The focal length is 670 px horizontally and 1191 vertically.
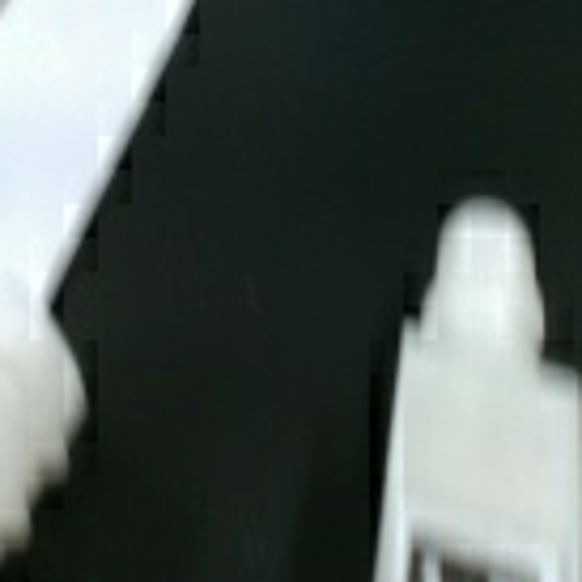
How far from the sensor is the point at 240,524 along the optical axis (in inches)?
5.39

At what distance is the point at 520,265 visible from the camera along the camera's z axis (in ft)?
0.422

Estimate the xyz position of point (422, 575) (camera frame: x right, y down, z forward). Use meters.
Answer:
(0.020, 0.024, 0.100)

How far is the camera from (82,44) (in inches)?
7.58

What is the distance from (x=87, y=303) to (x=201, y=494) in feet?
0.134

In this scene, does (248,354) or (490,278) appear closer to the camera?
(490,278)

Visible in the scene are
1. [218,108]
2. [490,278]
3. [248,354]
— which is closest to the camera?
[490,278]

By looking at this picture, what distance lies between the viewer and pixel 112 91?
185mm

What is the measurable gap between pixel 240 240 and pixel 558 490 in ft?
0.281

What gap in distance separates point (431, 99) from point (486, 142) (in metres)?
0.017

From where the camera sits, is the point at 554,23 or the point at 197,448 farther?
the point at 554,23

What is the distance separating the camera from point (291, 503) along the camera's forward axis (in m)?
0.138

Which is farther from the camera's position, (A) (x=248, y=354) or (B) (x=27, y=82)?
(B) (x=27, y=82)

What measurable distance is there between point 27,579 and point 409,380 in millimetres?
77

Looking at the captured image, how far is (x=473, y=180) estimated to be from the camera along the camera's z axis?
17.0 centimetres

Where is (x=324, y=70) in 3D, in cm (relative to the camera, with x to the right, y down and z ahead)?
(1.0, -3.5, 18.8)

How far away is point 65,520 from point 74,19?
0.301 feet

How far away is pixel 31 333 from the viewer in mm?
128

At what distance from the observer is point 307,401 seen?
0.147m

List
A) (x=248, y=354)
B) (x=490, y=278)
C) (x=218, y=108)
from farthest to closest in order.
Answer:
(x=218, y=108) > (x=248, y=354) > (x=490, y=278)

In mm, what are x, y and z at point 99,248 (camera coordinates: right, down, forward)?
(-46, -6, 165)

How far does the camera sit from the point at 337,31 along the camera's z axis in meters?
0.193

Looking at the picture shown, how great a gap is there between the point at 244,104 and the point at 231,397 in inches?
2.12
